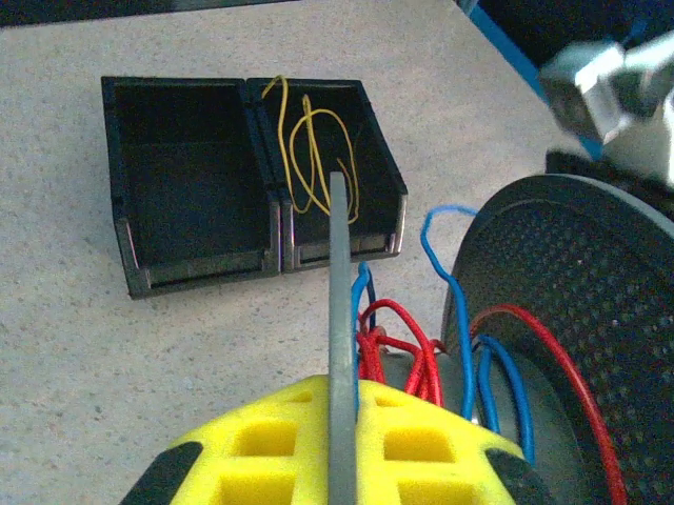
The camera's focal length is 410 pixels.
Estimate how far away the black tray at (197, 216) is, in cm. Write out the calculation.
Actual size ≈ 18.0 cm
Opposite edges: (174, 79), (208, 282)
Size in pixels = √((208 - 174)² + (282 - 79)²) = 206 px
Depth = focal length · actual size / size in pixels = 410 · 18.0 / 206 = 35.8 cm
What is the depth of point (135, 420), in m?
0.302
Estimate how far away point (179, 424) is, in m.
0.309
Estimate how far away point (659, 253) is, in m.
0.081
